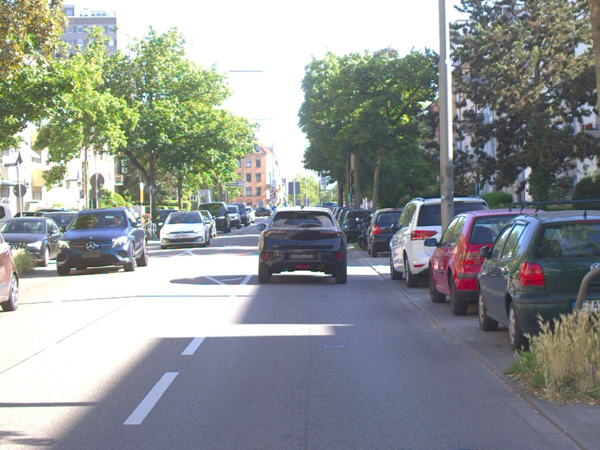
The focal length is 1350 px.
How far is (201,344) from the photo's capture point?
49.9 feet

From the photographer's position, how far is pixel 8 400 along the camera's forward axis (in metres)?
10.8

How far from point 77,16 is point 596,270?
1883cm

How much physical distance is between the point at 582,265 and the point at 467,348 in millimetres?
2247

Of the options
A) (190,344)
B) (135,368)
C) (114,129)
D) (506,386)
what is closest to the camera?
(506,386)

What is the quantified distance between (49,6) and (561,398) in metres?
18.3

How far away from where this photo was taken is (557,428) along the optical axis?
954cm

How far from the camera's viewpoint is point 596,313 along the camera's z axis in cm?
1291

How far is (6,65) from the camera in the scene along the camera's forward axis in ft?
101

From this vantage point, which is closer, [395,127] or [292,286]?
[292,286]

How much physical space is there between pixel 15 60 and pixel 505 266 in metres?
17.0

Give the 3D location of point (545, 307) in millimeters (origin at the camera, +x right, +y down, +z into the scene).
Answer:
(2400, 801, 13172)

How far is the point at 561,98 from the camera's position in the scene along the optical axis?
1899 inches

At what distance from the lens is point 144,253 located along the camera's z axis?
3366 cm

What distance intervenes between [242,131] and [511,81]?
2969cm

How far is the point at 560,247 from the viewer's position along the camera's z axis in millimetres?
13694

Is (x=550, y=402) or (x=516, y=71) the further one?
(x=516, y=71)

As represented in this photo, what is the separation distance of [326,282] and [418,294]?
14.8 ft

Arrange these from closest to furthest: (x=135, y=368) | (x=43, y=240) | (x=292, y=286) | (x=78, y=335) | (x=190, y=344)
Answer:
(x=135, y=368), (x=190, y=344), (x=78, y=335), (x=292, y=286), (x=43, y=240)

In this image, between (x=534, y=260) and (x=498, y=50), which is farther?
(x=498, y=50)

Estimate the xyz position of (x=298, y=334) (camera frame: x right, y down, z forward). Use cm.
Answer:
(-1, 132, 1648)

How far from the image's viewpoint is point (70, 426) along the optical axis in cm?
946

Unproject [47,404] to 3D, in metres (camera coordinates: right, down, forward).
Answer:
(-1.97, 1.39, 10.57)
